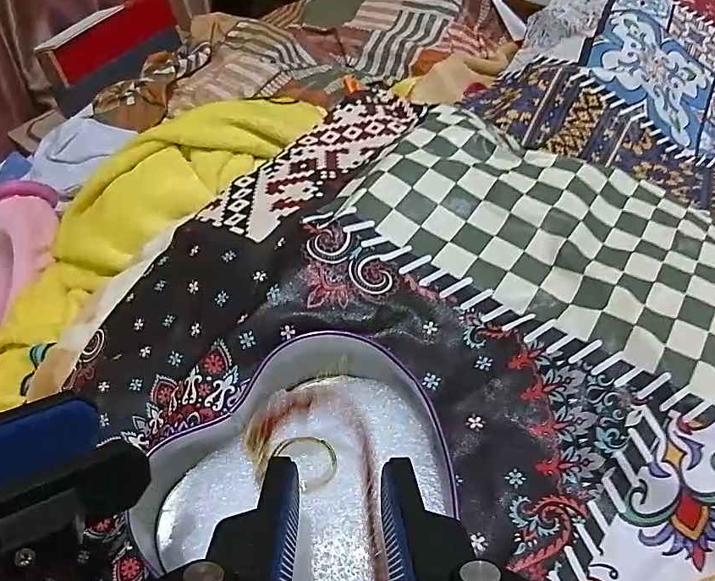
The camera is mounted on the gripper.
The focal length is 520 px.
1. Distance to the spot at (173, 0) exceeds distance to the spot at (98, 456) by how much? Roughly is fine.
Roughly 1317 mm
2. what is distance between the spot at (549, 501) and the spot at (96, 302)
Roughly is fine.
Roughly 261 mm
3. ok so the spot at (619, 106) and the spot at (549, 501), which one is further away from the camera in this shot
The spot at (619, 106)
